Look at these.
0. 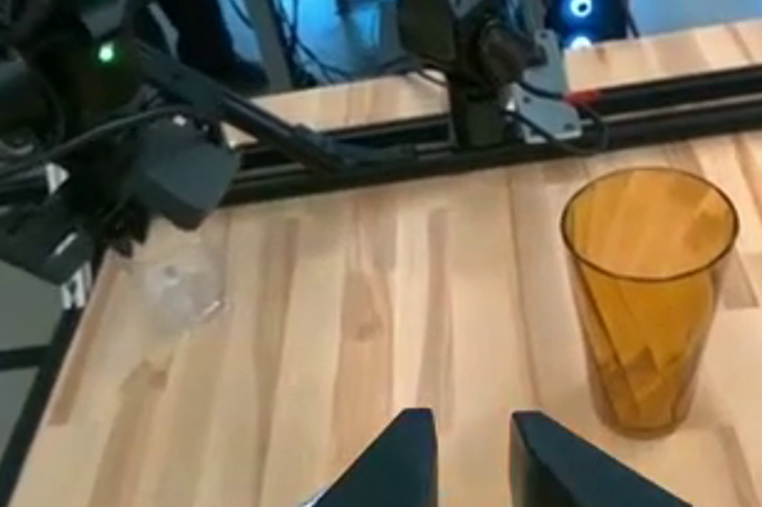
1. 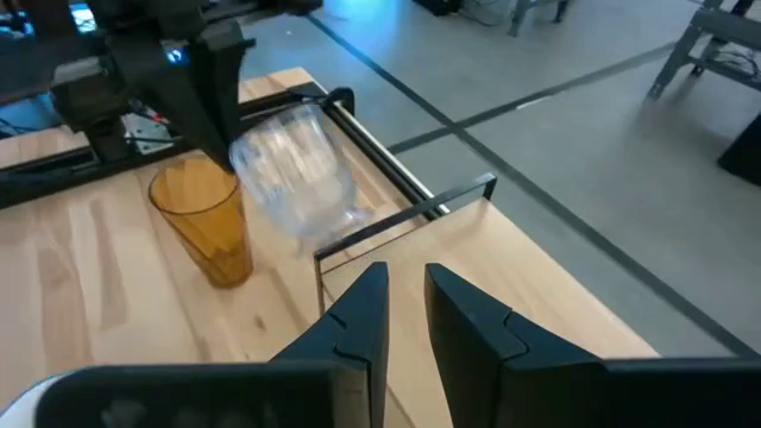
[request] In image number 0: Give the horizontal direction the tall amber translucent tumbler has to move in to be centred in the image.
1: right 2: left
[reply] 2
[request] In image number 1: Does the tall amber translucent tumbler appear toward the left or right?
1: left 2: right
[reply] 1
